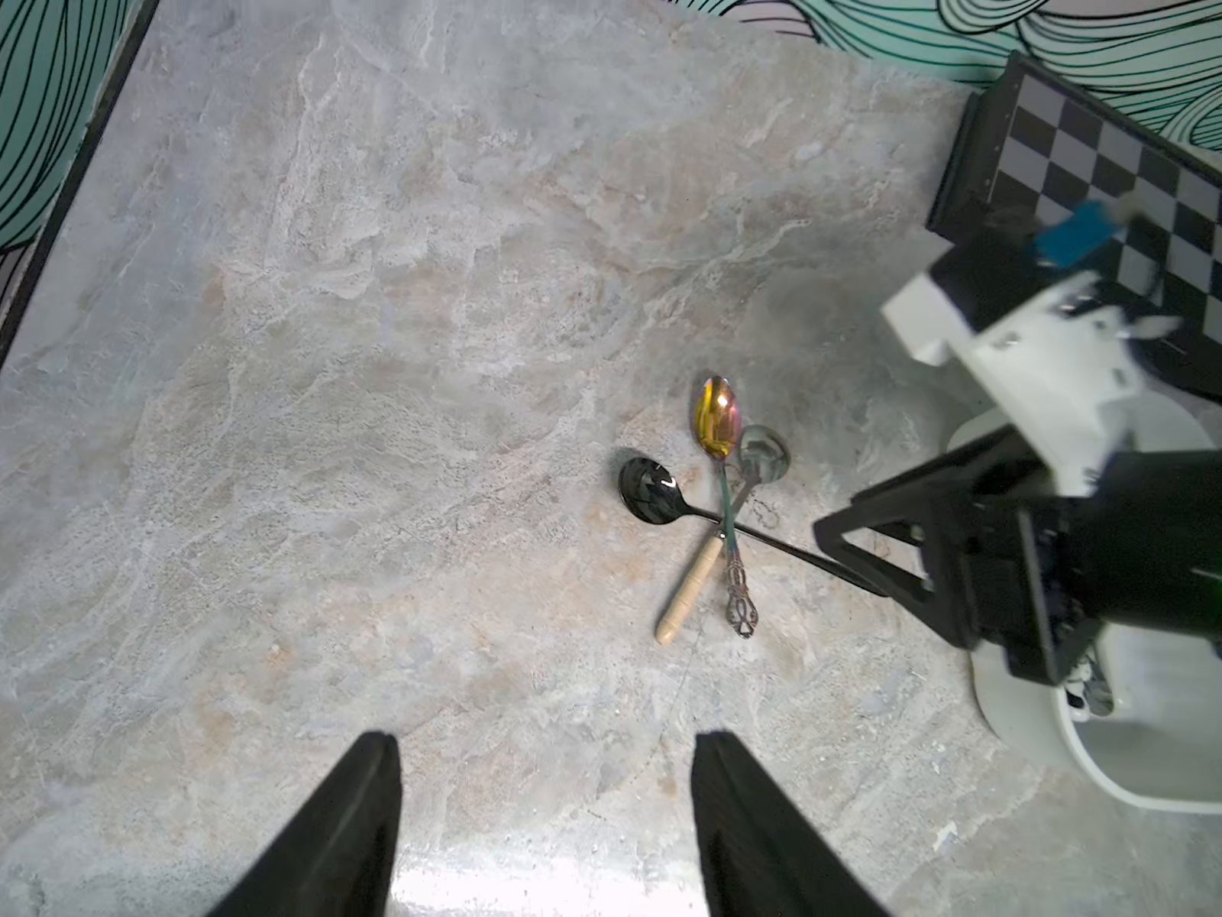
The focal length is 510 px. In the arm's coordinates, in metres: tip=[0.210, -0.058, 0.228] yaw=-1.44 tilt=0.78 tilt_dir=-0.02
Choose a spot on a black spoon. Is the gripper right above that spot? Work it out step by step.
Black spoon: pixel (655, 501)
Going straight down, the gripper lands at: (494, 673)
Offset right in the picture: about 0.104 m
Offset up in the picture: about 0.098 m
Picture right, in the arm's axes = (cos(yaw), sin(yaw)) = (cos(-1.44), sin(-1.44)) = (0.130, -0.991)
Picture up, in the arm's axes = (-sin(yaw), cos(yaw)) = (0.991, 0.130)
Move = offset right * picture right + offset up * picture up = 0.104 * (0.130, -0.991) + 0.098 * (0.991, 0.130) = (0.111, -0.090) m
Goal = tip + move = (0.210, -0.058) + (0.111, -0.090) = (0.321, -0.148) m
Distance to move = sqrt(0.111^2 + (-0.090)^2) = 0.143 m
Lined up (within 0.02 m)? 0.143 >= 0.02, so no
